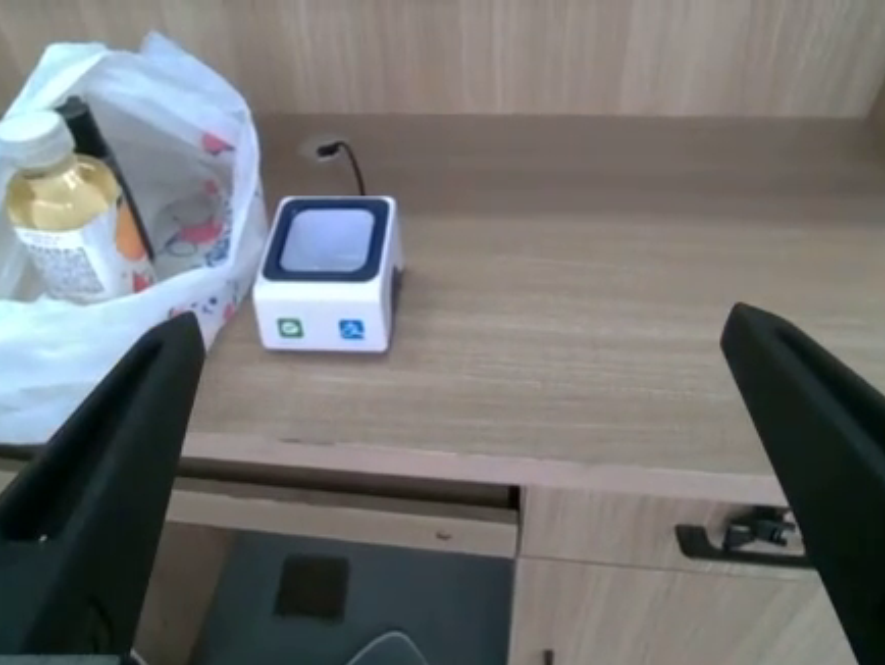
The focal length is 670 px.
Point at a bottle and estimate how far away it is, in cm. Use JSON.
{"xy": [68, 207], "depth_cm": 40.4}
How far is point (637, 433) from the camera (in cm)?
43.7
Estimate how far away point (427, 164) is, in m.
0.677
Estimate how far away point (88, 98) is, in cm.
55.0
